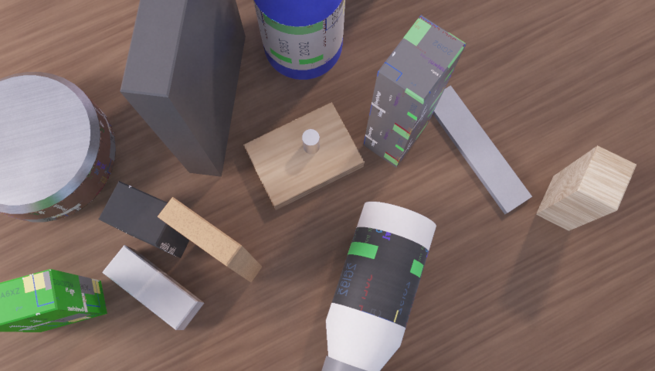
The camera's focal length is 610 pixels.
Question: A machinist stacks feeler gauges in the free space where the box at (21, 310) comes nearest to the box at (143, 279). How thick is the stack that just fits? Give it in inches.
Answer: 0.3

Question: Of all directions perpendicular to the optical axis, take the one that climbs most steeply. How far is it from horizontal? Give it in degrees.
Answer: 14

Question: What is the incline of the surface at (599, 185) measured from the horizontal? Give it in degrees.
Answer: 0

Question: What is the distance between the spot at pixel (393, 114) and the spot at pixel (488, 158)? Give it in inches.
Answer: 3.8

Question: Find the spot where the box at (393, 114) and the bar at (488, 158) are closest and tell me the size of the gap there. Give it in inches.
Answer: 0.3

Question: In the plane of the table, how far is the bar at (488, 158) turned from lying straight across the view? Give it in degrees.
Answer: 57

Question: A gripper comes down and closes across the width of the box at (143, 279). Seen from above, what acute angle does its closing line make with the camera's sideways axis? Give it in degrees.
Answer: 54

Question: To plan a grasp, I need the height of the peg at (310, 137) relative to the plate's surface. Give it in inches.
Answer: 0.7

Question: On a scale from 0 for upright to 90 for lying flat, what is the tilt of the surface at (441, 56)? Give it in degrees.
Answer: 90

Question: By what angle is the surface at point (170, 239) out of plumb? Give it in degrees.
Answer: 0

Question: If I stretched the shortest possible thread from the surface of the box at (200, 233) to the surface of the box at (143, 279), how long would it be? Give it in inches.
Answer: 1.0

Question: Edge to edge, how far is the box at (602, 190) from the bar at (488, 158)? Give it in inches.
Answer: 0.3

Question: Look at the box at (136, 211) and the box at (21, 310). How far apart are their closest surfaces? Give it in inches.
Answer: 1.2

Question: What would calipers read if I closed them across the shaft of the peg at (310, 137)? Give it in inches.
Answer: 0.4

